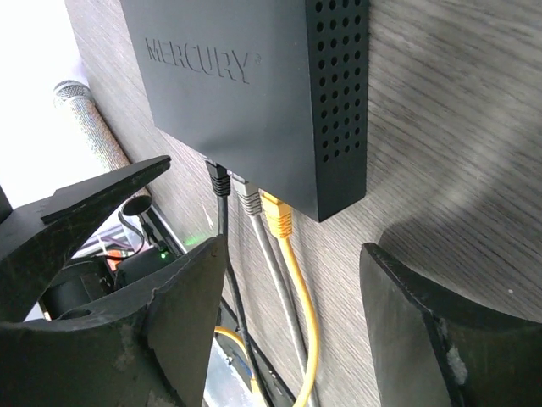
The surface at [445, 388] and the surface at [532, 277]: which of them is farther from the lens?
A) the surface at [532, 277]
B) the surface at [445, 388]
A)
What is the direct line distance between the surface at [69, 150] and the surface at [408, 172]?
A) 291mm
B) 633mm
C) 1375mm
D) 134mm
B)
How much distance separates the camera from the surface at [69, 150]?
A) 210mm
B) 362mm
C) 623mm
C)
